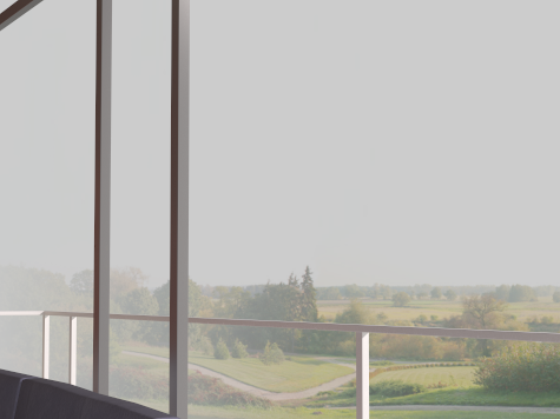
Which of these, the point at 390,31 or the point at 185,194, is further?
the point at 390,31

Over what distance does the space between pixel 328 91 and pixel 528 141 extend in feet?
14.2

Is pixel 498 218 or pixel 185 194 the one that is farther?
pixel 498 218

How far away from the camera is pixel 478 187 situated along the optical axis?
2205 centimetres

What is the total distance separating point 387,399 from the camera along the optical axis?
2193cm

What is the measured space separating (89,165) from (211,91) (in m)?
3.19

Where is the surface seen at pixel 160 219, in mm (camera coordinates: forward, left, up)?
(22866, 2614, -221)

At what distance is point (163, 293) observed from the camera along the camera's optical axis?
2272cm

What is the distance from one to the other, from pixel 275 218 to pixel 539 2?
7149 millimetres

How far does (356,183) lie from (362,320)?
2936mm

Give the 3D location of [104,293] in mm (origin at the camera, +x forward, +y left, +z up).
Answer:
(3428, 580, -278)

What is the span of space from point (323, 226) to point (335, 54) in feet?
12.2

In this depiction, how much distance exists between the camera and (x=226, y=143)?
22816mm

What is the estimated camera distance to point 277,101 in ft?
74.6

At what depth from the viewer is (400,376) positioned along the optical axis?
72.0ft

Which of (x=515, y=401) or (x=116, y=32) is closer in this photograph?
(x=515, y=401)

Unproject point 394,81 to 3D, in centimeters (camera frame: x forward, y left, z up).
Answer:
(2246, -243, 272)

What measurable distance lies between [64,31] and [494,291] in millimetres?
11053

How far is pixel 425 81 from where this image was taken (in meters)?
22.4

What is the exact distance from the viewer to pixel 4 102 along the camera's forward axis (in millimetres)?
23551

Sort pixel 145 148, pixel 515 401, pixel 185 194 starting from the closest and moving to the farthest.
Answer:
pixel 185 194, pixel 515 401, pixel 145 148

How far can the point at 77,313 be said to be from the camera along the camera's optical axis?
566cm

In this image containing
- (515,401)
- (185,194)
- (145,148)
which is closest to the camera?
(185,194)
